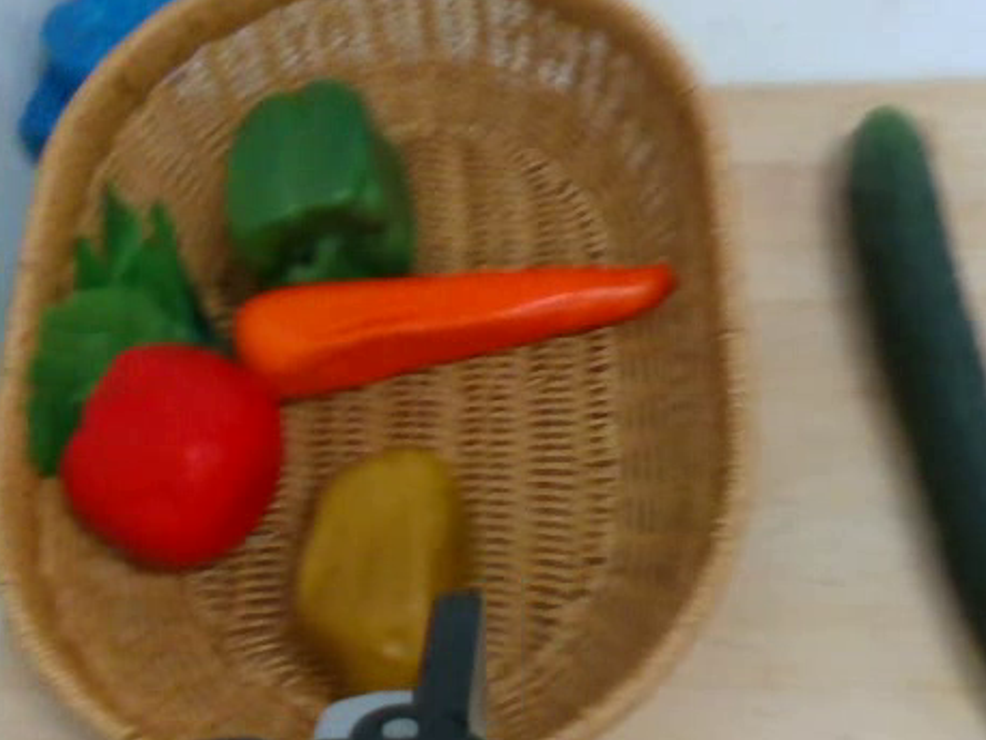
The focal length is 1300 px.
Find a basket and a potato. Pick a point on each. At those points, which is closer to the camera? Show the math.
Basket: pixel (578, 95), depth ≈ 56.6 cm
Potato: pixel (373, 562), depth ≈ 44.5 cm
Depths: 44.5 < 56.6
Answer: potato
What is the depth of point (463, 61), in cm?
58.1
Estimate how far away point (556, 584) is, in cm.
49.1
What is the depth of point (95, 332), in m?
0.494
